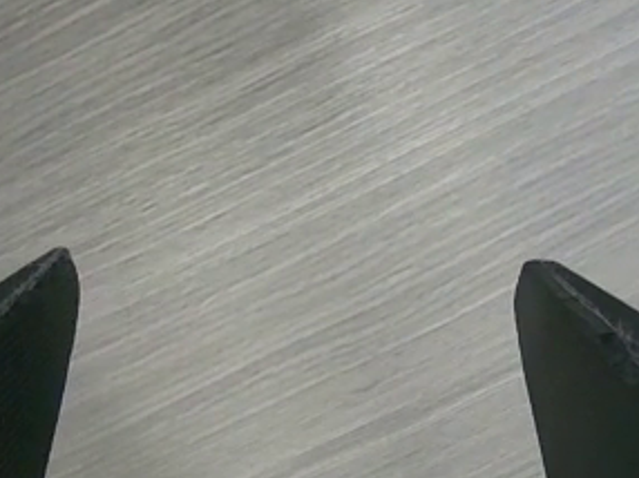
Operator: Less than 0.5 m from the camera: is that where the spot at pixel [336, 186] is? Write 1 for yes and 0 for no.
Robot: 1
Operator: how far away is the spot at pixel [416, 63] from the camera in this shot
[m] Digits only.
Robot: 0.30
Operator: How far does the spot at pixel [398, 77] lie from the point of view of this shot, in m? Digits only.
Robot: 0.30
